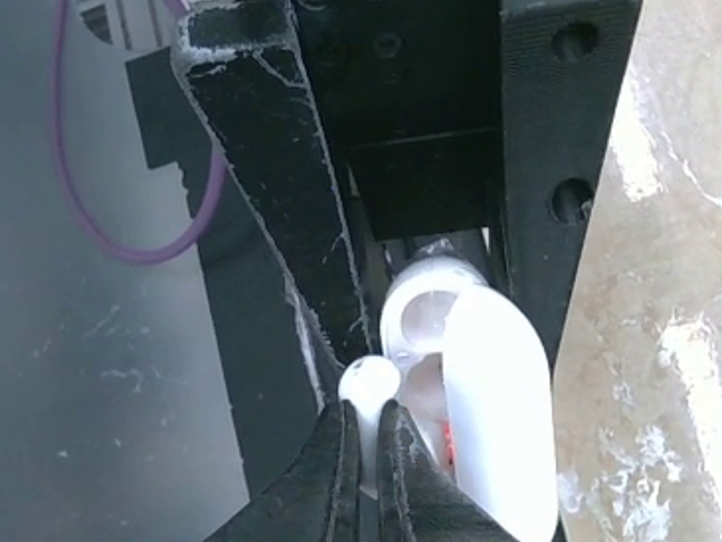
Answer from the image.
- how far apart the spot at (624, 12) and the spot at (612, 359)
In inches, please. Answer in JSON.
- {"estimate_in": 11.0}
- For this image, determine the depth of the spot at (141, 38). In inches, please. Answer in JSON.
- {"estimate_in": 17.8}
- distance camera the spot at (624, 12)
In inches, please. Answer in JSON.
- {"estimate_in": 4.8}
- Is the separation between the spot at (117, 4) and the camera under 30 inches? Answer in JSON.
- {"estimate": true}
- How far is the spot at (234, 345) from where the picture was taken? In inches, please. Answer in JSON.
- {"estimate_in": 16.2}
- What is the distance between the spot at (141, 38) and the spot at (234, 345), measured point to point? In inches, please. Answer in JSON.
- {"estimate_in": 7.3}
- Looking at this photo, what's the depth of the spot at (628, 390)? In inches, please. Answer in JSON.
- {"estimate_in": 14.6}
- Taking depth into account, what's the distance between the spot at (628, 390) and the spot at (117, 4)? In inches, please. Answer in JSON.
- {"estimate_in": 13.9}
